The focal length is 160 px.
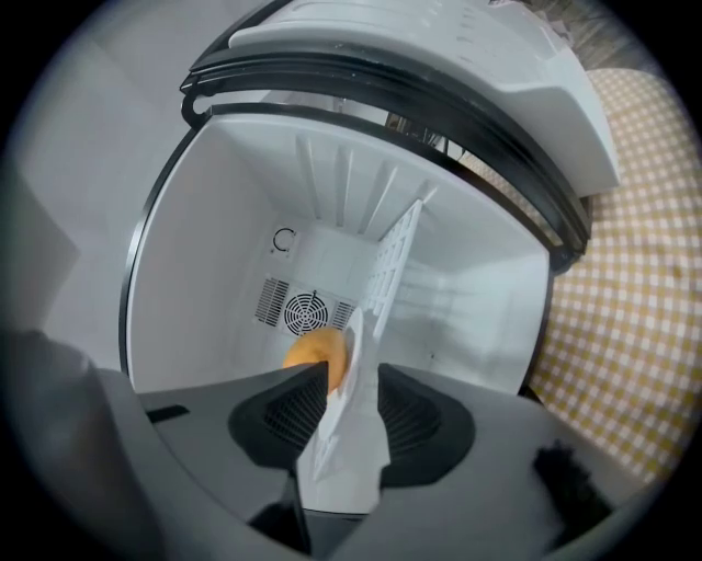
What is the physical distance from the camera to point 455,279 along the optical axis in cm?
34.2

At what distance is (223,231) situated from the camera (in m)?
0.217

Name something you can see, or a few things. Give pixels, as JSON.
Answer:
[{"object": "plate", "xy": [352, 369]}]

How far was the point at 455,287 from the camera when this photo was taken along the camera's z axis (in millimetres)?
337

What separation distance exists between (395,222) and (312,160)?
0.512 feet

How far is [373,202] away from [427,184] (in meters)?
0.085

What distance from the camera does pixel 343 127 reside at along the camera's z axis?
0.127 metres

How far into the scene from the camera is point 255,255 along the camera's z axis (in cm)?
32.6

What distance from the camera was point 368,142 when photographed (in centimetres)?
13.2

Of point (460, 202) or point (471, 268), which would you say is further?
point (471, 268)

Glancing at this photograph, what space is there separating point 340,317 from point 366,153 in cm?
30.2

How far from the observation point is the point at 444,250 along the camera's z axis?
10.90 inches

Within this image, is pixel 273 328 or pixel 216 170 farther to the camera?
pixel 273 328

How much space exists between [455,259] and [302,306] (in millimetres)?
329

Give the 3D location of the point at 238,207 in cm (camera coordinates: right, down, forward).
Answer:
(-18.9, -12.1, 22.9)

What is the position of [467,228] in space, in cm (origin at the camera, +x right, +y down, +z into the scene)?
(15.5, -7.1, 19.3)

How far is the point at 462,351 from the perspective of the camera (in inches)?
10.52

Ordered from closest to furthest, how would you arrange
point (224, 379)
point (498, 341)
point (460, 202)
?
point (460, 202) → point (498, 341) → point (224, 379)
